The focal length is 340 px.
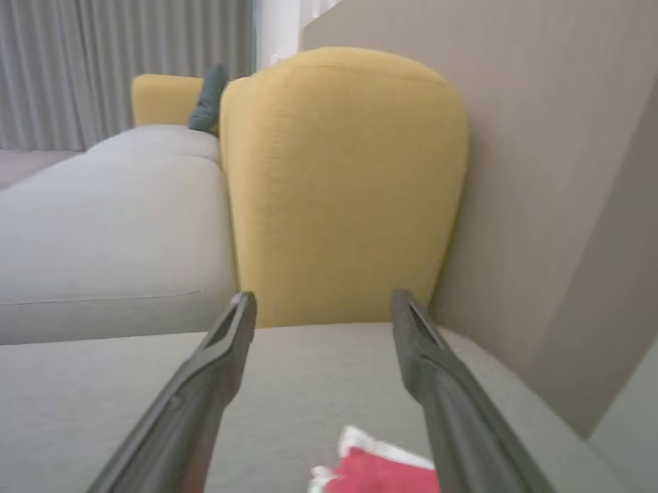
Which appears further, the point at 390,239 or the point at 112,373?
the point at 390,239

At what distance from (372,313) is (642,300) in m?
0.341

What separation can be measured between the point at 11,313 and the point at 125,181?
544mm

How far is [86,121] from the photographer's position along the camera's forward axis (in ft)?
10.007

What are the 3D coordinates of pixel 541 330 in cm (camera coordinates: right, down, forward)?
(25.3, 10.0, 39.9)

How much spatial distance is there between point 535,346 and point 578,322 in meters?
0.056

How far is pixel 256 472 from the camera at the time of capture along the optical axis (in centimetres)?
21.7

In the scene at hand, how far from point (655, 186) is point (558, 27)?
201mm

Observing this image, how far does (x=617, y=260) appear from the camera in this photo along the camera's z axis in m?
0.373

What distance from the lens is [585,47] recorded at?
1.182 ft

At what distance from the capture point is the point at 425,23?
2.075 ft

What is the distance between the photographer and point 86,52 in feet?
9.437

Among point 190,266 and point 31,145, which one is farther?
point 31,145

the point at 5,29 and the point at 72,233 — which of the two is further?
the point at 5,29

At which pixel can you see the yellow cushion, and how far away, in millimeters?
(346, 185), 437 millimeters

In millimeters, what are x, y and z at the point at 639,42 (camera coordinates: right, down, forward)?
(280, -185, 311)

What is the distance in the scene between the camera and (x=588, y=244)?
1.166 feet

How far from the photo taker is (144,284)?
0.495 meters
